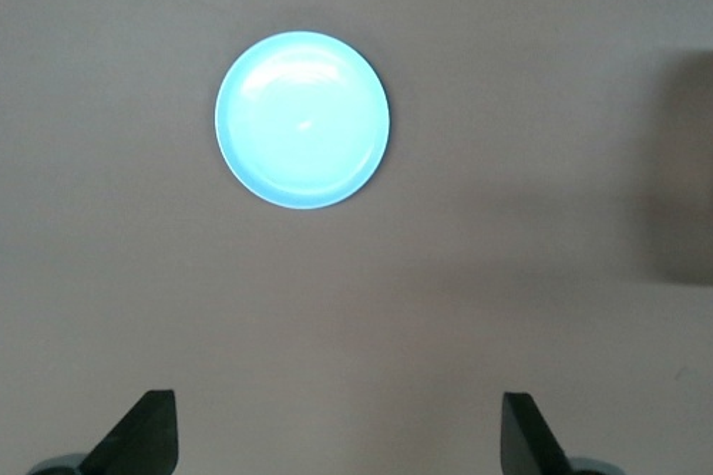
the light blue plate real width (millimeters): 185
the light blue plate depth estimate (millimeters): 597
